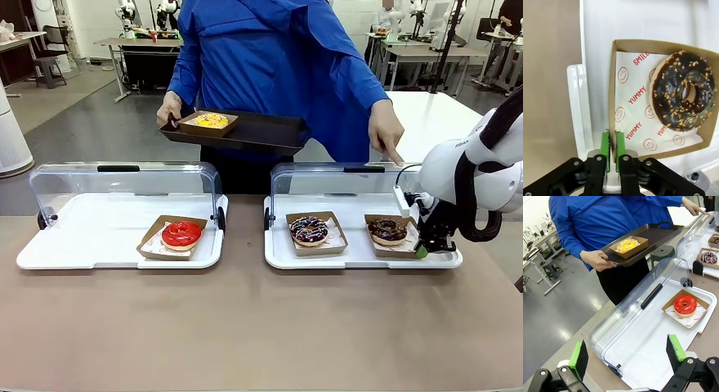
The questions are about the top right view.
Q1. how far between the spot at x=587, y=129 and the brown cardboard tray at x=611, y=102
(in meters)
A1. ~0.039 meters

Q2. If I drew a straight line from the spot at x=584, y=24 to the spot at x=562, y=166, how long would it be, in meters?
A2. ~0.129 meters

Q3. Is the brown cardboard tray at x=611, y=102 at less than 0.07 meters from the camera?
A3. no

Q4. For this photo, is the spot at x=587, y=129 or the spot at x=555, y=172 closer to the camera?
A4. the spot at x=555, y=172

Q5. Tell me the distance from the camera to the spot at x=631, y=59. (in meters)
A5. ~0.156 meters

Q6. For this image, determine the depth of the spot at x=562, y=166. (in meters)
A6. ~0.088 meters

